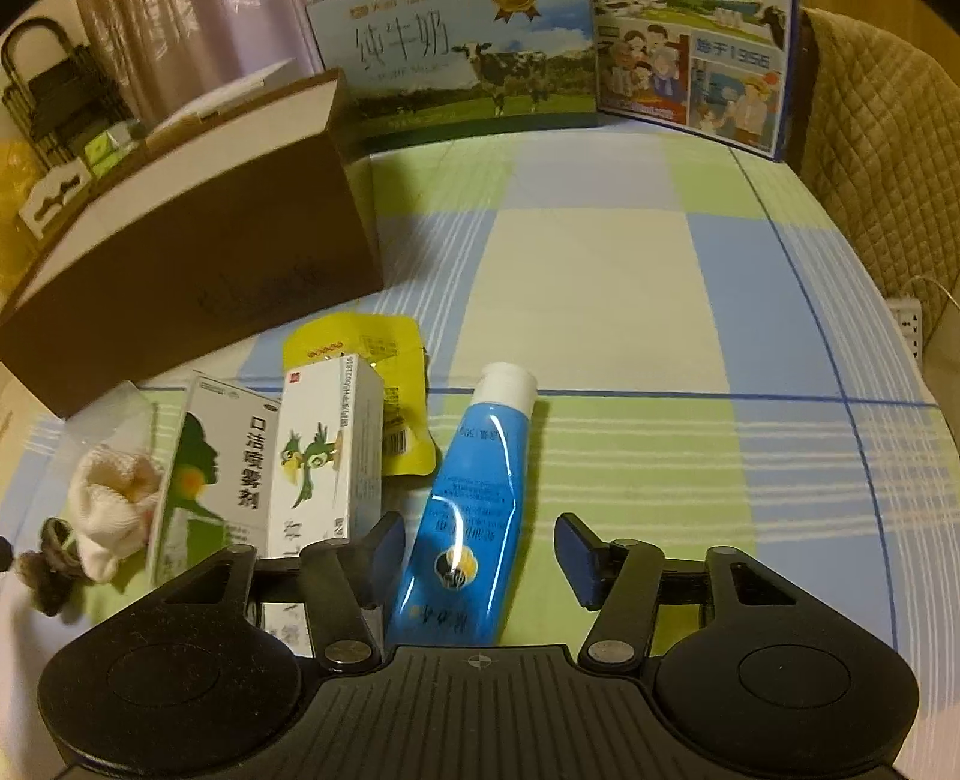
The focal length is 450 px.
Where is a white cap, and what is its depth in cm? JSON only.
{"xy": [504, 383], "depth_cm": 19.5}
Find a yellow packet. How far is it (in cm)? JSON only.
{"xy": [381, 339], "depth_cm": 24.1}
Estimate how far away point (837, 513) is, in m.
0.155
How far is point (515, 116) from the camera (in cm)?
39.7
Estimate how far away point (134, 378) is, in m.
0.277
